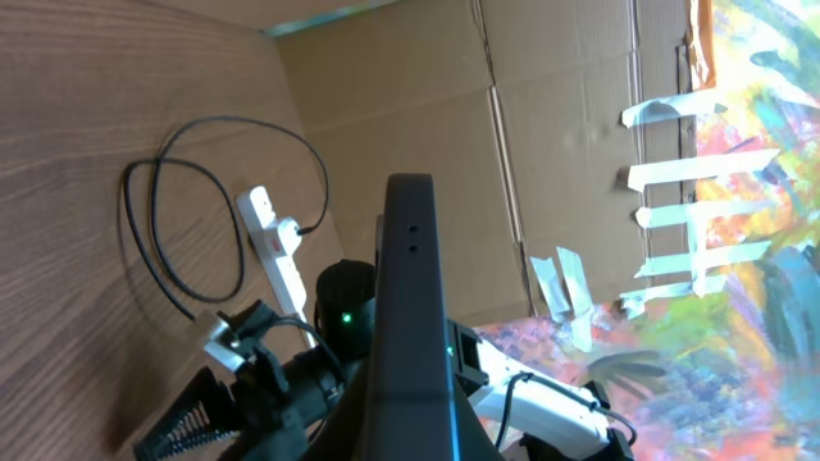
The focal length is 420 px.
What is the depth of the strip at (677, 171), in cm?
93.1
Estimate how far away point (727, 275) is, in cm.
103.9
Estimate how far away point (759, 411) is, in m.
1.179
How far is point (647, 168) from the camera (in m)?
0.955
